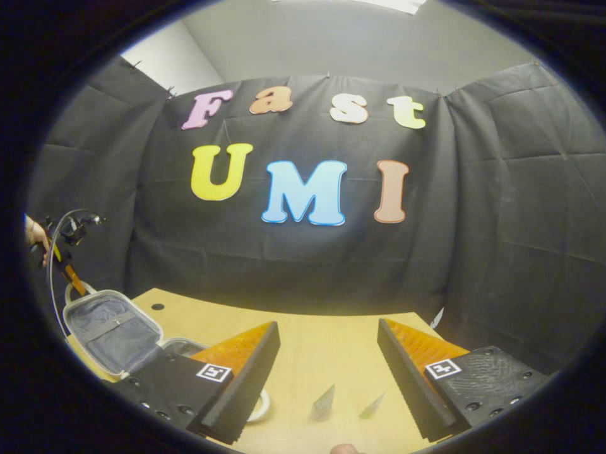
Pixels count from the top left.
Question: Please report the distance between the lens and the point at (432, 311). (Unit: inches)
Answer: around 28.7 inches

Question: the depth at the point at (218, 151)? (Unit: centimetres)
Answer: around 84.8 centimetres

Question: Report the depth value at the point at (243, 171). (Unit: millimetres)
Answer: around 833 millimetres

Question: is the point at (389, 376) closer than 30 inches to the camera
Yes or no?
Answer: yes

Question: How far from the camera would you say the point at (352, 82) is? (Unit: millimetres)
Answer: around 812 millimetres

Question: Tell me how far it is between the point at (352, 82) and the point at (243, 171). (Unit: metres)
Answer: around 0.800 metres

